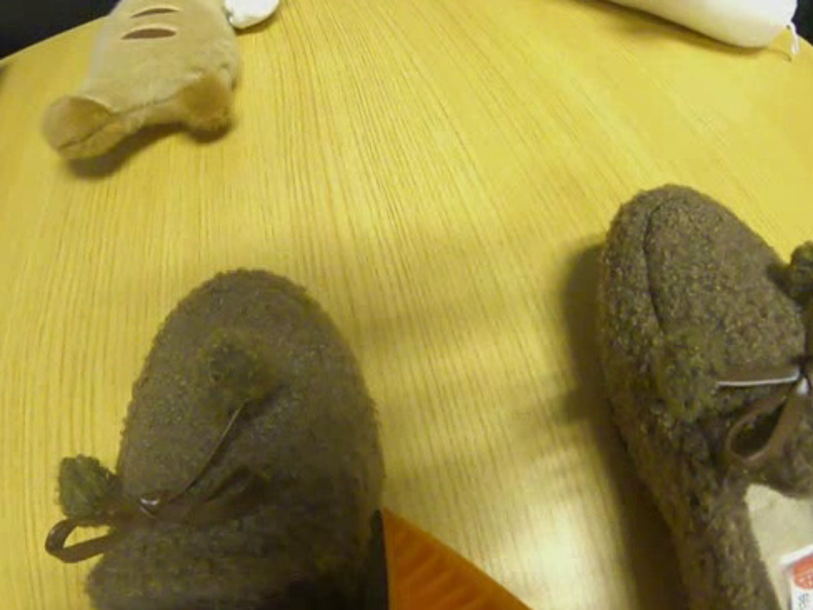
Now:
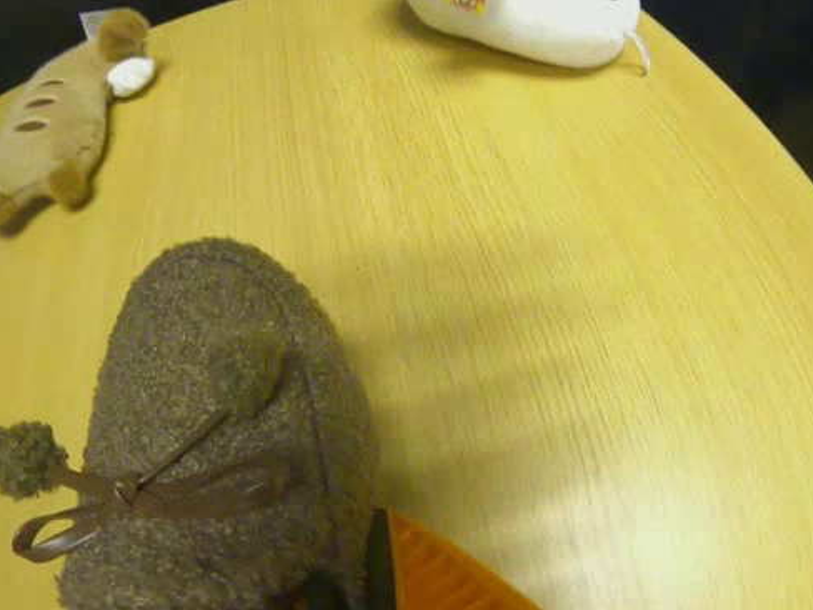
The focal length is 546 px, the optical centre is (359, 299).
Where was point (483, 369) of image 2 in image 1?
hidden
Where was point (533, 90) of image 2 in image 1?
[716, 63]
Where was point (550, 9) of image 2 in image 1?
out of view
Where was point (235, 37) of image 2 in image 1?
out of view
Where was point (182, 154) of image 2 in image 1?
[354, 86]
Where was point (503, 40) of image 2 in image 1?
[683, 13]
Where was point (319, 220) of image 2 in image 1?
[576, 161]
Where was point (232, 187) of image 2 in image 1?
[446, 121]
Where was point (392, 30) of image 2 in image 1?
out of view
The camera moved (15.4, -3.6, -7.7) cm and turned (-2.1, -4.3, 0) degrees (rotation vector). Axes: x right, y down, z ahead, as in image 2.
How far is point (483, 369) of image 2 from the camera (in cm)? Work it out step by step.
Same point in image 1: hidden, so can't triangulate
Estimated depth ≈ 25.4 cm
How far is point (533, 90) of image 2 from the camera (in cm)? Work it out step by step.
Same point in image 1: (716, 63)
Lens distortion: too large to triangulate
Estimated depth ≈ 34.4 cm
